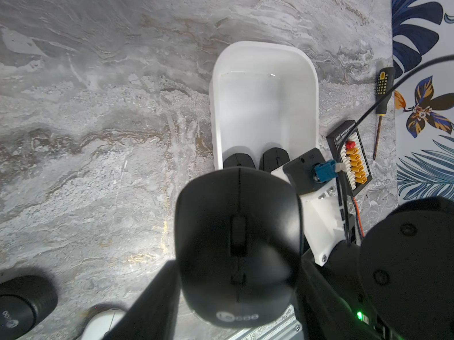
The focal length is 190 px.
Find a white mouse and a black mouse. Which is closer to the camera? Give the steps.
White mouse: at (104, 320), depth ≈ 25.4 cm
Black mouse: at (238, 220), depth ≈ 8.1 cm
Compare the depths: 8.1 < 25.4
Closer: black mouse
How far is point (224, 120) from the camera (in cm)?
30.2
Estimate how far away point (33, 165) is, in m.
0.22
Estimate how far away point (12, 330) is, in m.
0.21
